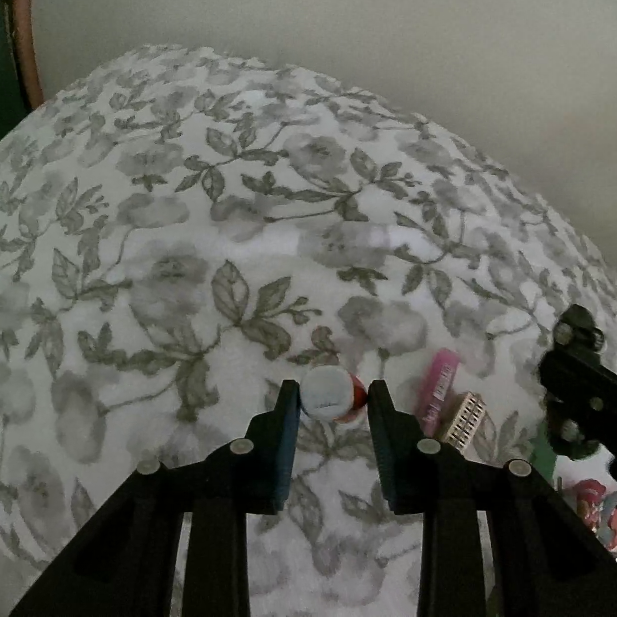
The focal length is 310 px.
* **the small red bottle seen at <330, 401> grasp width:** 2.6 cm
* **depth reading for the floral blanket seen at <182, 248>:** 20.1 cm
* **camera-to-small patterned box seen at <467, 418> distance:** 18.9 cm
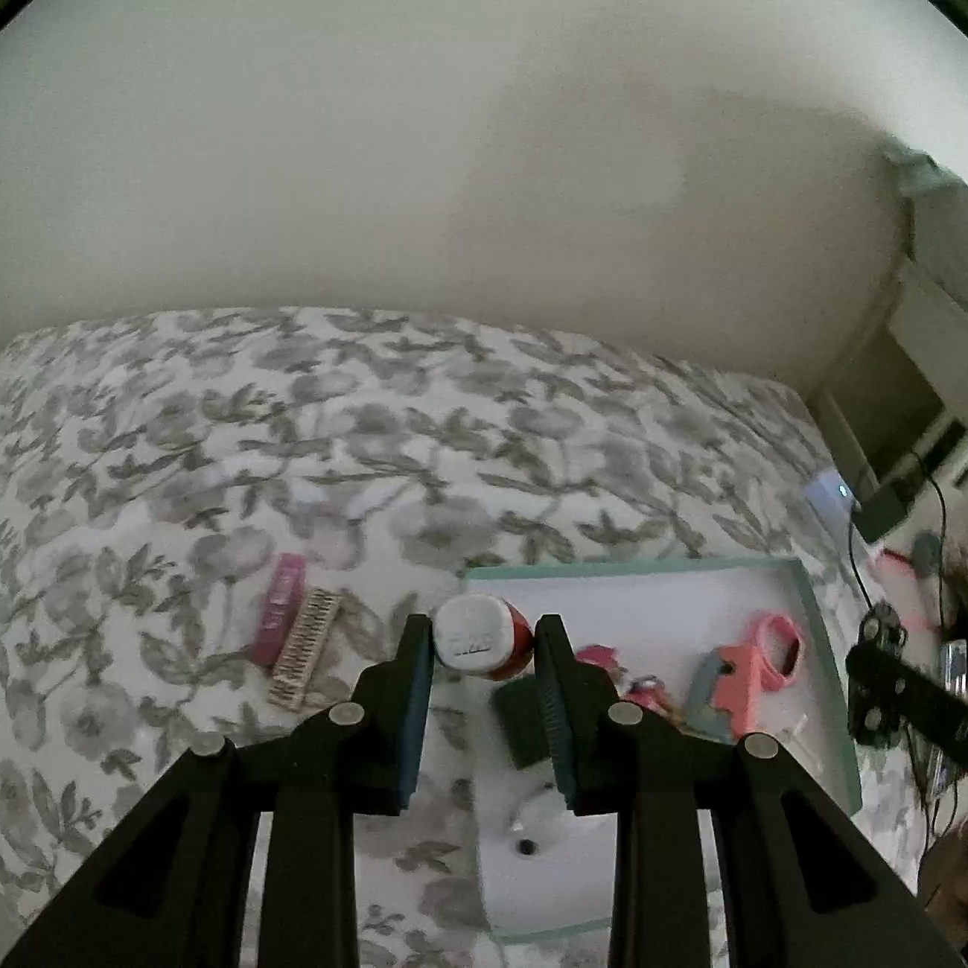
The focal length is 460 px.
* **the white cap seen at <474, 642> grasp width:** 2.0 cm
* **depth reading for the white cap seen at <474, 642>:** 10.9 cm
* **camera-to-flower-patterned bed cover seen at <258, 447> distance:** 34.6 cm
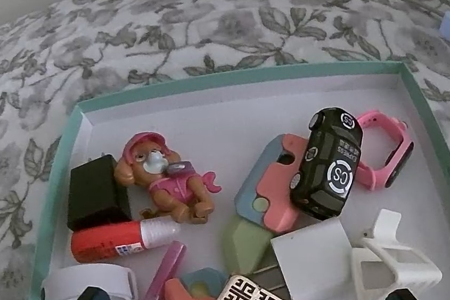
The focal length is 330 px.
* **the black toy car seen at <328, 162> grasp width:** 3.3 cm
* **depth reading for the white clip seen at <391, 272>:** 15.2 cm
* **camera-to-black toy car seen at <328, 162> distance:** 18.2 cm
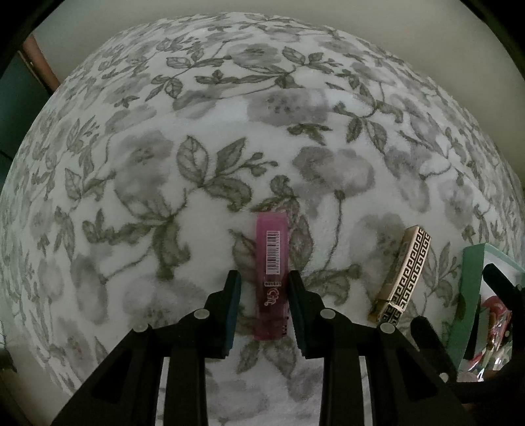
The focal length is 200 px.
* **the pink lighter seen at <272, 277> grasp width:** 1.7 cm
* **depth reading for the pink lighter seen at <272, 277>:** 11.5 cm
